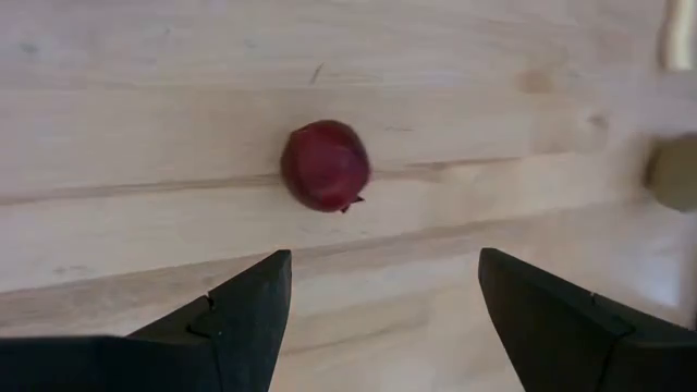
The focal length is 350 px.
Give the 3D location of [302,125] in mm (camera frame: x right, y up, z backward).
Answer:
(-29, 43, -205)

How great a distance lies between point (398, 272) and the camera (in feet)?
0.840

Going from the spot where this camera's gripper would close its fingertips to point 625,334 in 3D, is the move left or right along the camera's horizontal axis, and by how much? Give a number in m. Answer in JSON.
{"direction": "right", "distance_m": 0.035}

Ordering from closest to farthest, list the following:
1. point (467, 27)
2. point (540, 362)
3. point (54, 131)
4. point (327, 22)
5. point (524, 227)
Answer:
1. point (540, 362)
2. point (54, 131)
3. point (327, 22)
4. point (467, 27)
5. point (524, 227)

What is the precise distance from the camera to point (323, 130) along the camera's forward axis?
0.177 m

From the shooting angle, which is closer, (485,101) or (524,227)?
(485,101)

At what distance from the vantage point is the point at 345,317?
247 millimetres

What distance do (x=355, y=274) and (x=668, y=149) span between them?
1.012ft

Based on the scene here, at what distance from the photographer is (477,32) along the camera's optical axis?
0.772ft

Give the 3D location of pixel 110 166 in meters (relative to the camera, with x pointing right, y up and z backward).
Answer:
(-0.119, 0.016, -0.173)

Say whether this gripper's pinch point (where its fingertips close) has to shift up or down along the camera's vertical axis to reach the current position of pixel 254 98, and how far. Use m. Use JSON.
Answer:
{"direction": "up", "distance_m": 0.074}

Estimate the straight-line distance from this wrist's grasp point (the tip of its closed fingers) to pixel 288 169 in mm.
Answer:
86

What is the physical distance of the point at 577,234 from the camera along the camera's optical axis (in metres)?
0.324

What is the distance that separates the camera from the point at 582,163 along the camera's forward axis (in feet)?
0.999

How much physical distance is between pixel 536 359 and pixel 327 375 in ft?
0.671

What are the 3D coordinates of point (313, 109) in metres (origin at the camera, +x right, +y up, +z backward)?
(-0.022, 0.052, -0.206)

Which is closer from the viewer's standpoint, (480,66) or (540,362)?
(540,362)

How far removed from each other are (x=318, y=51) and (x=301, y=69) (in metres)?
0.014

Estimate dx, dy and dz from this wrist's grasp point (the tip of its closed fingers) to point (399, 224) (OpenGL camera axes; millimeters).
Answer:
(23, 1, -137)

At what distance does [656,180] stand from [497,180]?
0.569ft

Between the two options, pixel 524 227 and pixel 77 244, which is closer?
pixel 77 244

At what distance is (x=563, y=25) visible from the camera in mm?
262

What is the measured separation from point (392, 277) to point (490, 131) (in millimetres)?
129

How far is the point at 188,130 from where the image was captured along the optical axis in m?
0.183

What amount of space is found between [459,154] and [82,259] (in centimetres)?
23.5

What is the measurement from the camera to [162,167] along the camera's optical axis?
0.598 feet

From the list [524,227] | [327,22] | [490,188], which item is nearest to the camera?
[327,22]
